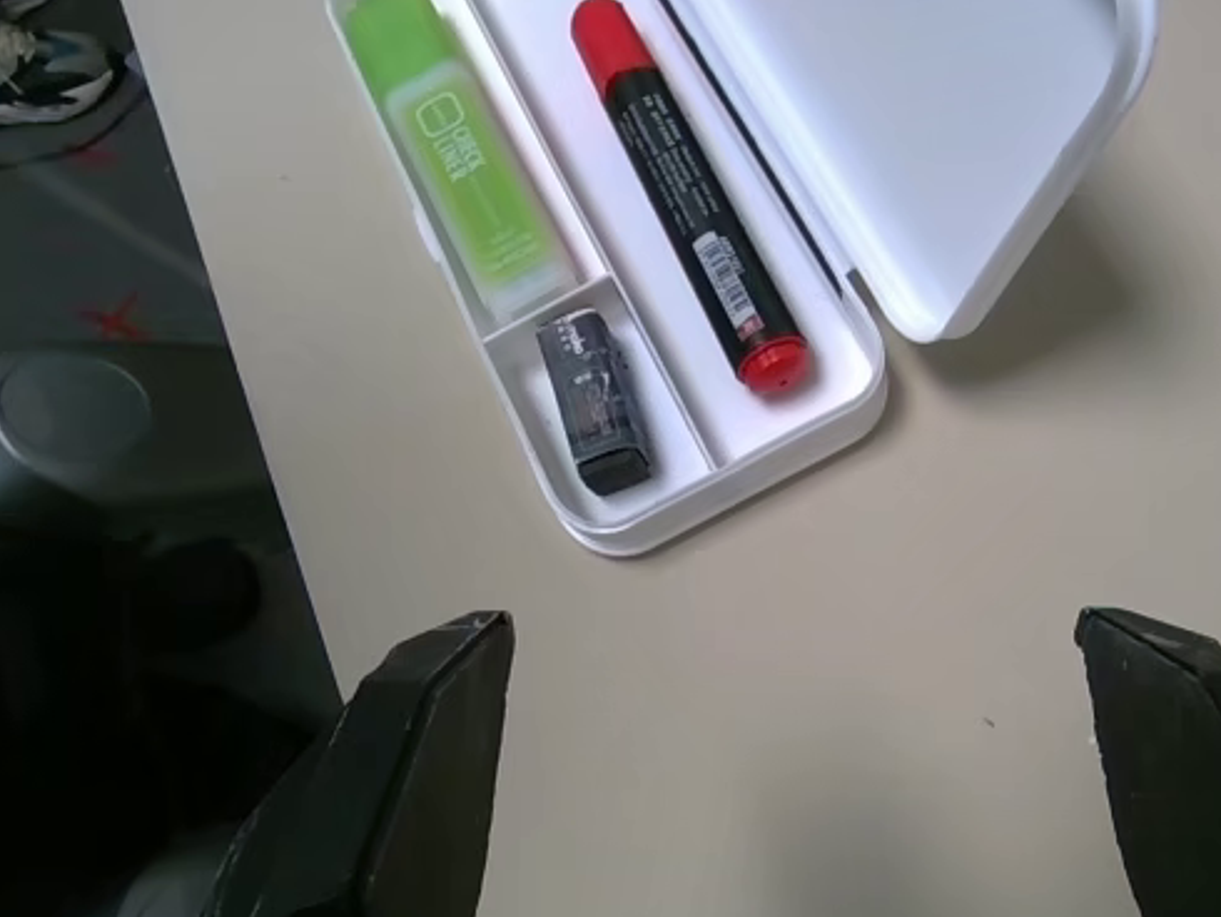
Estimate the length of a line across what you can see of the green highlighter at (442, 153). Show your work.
Real size ≈ 2.6 cm
Edges: (411, 170), (499, 123)
Size in the image = sqrt((499 - 411)^2 + (170 - 123)^2) = 100 px
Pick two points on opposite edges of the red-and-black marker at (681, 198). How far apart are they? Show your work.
Real size ≈ 1.6 cm
Edges: (658, 210), (716, 181)
Size in the image = sqrt((716 - 658)^2 + (210 - 181)^2) = 65 px
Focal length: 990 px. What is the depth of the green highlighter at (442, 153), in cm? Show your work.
Distance = focal length * real size / size in the image = 990 * 2.6 / 100 = 25.7 cm
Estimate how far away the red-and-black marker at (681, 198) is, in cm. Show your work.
Distance = focal length * real size / size in the image = 990 * 1.6 / 65 = 24.4 cm
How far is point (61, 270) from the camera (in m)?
1.295
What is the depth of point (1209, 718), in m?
0.092
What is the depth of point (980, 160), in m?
0.187
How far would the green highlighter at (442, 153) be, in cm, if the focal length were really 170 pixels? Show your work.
Distance = focal length * real size / size in the image = 170 * 2.6 / 100 = 4.4 cm
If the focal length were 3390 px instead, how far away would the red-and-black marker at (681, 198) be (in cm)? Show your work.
Distance = focal length * real size / size in the image = 3390 * 1.6 / 65 = 83.4 cm
